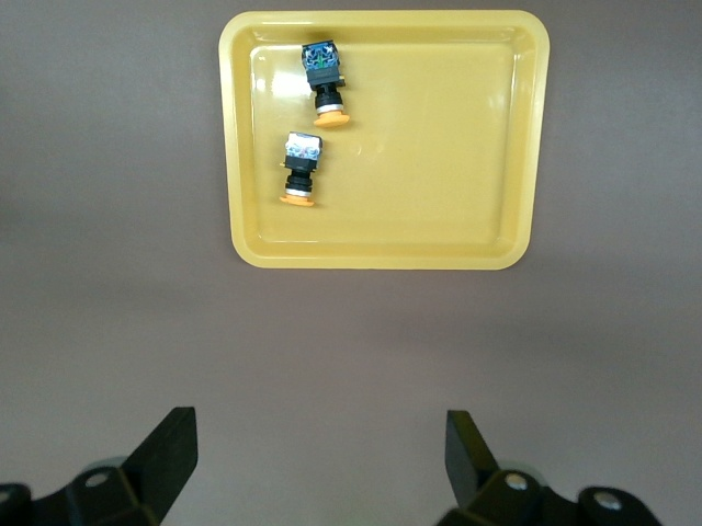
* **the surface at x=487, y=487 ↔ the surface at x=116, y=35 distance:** 54.6 cm
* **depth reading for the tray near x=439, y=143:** 47.3 cm
